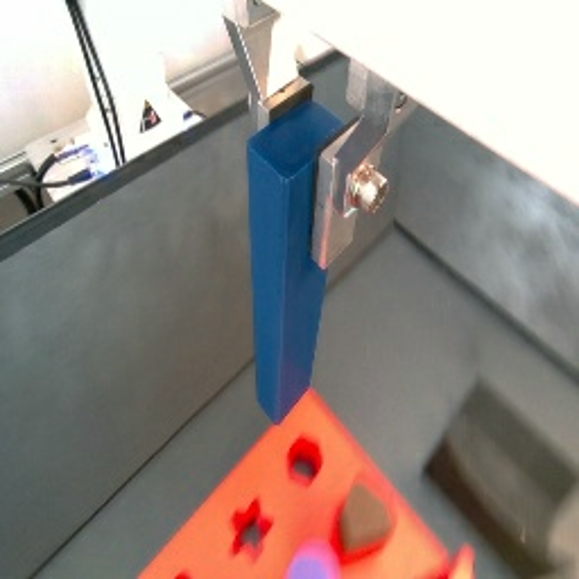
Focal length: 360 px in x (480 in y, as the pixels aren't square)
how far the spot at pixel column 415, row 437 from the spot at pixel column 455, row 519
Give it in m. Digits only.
0.073
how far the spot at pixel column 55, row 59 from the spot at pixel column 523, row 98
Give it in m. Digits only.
0.883
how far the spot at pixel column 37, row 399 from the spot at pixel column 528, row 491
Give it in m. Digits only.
0.510
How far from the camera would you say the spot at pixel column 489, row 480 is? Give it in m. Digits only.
0.385
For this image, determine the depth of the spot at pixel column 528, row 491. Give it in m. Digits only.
0.379
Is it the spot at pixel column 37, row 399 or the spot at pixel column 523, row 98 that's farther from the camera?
spot at pixel column 37, row 399
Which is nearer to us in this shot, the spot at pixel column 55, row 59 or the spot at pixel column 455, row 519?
spot at pixel column 455, row 519
